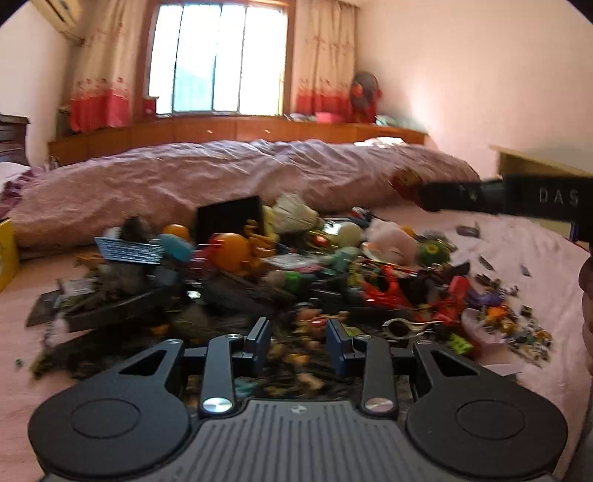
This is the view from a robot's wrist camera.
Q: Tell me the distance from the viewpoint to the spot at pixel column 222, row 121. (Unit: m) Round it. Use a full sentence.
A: The spot at pixel column 222, row 121 is at a depth of 2.1m.
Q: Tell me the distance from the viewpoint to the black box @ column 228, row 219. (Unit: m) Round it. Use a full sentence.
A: The black box @ column 228, row 219 is at a depth of 0.3m.
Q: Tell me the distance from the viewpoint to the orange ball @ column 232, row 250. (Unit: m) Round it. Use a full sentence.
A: The orange ball @ column 232, row 250 is at a depth of 0.3m.
